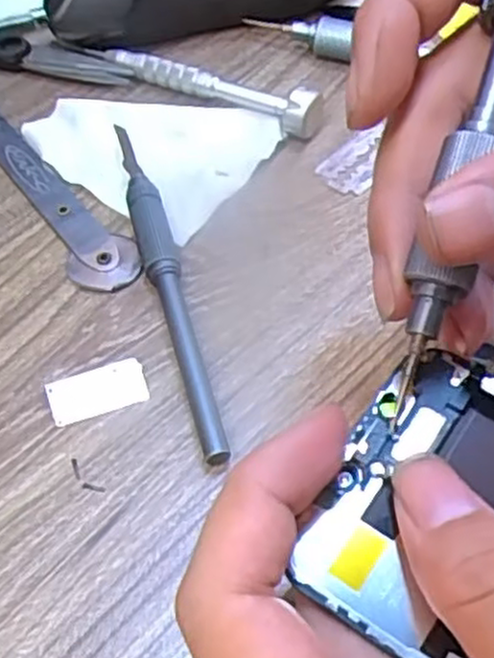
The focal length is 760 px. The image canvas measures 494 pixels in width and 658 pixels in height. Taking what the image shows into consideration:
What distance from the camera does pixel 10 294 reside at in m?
0.270

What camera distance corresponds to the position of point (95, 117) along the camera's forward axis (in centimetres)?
31.9

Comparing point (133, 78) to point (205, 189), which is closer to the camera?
point (205, 189)

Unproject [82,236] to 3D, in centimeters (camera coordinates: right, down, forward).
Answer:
(-6.1, -3.4, 28.3)

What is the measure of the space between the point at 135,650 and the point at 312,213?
170 millimetres

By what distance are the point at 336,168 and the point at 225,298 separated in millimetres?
76

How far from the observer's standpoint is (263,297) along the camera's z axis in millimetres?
270

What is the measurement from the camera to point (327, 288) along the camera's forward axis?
272 millimetres

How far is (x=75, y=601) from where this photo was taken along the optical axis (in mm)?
206

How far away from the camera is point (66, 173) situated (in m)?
0.304

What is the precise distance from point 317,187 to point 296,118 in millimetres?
30

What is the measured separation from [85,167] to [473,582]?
22.5cm

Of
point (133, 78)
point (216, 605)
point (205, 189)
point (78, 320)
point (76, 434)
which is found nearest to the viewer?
point (216, 605)

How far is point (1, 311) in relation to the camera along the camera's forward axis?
0.266 metres

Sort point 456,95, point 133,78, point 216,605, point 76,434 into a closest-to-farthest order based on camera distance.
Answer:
point 216,605 < point 456,95 < point 76,434 < point 133,78

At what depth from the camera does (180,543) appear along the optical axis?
216mm

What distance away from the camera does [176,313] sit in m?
0.256

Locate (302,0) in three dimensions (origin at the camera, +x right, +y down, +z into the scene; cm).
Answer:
(2.6, -15.4, 36.7)

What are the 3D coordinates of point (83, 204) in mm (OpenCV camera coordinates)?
(-63, -48, 297)

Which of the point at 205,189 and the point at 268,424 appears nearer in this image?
the point at 268,424

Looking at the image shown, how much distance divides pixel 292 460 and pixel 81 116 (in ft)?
0.701

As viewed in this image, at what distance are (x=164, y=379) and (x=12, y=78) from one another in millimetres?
175

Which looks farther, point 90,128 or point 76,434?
point 90,128
